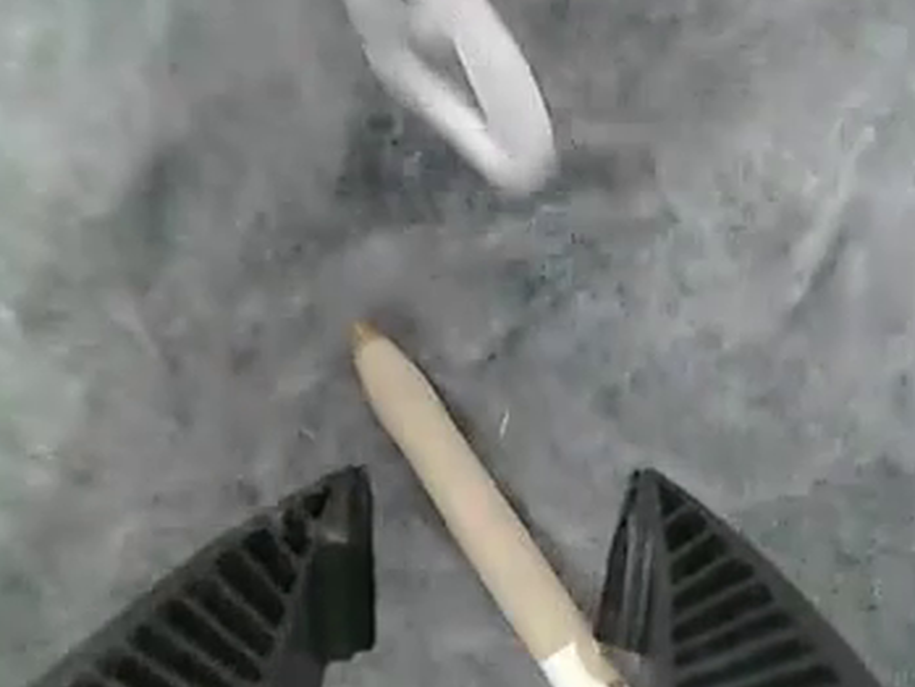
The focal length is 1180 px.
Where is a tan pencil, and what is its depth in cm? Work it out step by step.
Pixel: (441, 465)
Edges: (480, 581), (535, 545)
Apparent size = √((535 - 480)² + (581 - 545)²) = 66 px
Actual size ≈ 1.1 cm
Distance from the camera = focal length × actual size / apparent size = 1180 × 1.1 / 66 = 19.7 cm
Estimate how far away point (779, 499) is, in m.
0.207
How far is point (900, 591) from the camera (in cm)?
20.3
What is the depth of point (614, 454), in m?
0.211
